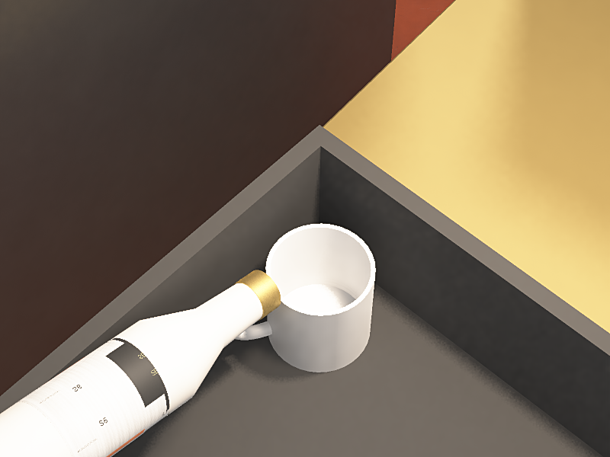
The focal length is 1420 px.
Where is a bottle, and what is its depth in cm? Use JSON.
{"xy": [133, 378], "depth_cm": 86.4}
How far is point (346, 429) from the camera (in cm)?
99.6
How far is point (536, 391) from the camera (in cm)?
99.5
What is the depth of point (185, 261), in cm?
93.6
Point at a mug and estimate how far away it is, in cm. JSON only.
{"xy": [319, 284], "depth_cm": 106.0}
